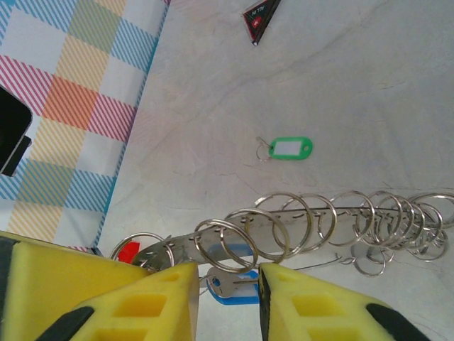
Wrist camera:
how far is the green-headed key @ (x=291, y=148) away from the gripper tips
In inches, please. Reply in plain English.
The straight-line distance between the gripper tips and the green-headed key @ (x=291, y=148) is 7.8 in.
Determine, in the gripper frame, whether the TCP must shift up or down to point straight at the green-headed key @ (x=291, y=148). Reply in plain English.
In the gripper's own frame, pointing straight at the green-headed key @ (x=291, y=148) requires the gripper to move down.
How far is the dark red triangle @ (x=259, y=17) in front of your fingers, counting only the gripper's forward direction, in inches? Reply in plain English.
In the pointing direction, the distance still to close between the jaws and the dark red triangle @ (x=259, y=17) is 13.0 in.
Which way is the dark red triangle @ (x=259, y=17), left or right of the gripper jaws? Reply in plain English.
To center on the dark red triangle @ (x=259, y=17), the arm must translate right.
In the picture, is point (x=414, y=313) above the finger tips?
No.
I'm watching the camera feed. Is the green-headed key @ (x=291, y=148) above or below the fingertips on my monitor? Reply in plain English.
The green-headed key @ (x=291, y=148) appears above the fingertips in the camera image.
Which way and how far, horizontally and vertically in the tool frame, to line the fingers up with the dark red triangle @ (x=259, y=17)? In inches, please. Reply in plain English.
The in-plane displacement from the gripper axis to the dark red triangle @ (x=259, y=17) amounts to 1.6 in right and 3.6 in up.
